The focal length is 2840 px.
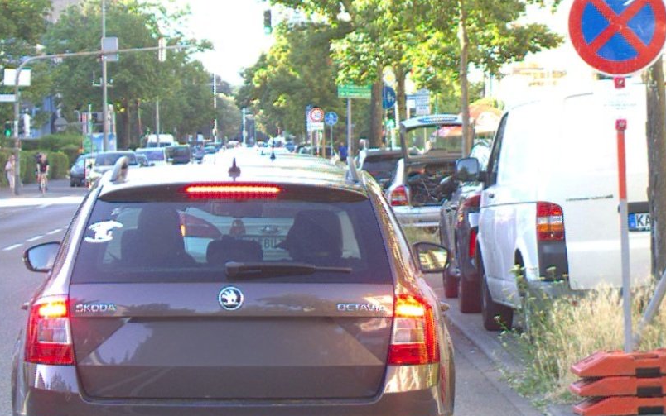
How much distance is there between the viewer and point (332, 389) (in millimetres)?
10267

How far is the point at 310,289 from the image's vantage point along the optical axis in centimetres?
1026

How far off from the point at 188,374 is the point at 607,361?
7215 mm

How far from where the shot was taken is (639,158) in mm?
19916

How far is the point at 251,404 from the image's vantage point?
33.7ft

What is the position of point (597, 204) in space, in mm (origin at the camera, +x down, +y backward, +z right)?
(-24, -19855, 1847)

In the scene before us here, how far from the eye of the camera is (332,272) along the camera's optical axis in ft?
33.7

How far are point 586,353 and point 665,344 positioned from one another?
0.87 meters

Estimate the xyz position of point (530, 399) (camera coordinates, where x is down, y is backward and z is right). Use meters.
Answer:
(1.19, -17.75, 1.23)

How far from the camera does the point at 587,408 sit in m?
16.8

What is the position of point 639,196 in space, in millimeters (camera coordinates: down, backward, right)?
(-81, -19853, 2138)

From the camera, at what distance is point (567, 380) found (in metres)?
17.8

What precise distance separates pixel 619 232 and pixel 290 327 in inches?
388

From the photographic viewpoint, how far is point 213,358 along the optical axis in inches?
403

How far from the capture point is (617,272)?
19867mm

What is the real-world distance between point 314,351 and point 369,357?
24cm

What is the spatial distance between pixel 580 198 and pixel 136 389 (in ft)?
32.8
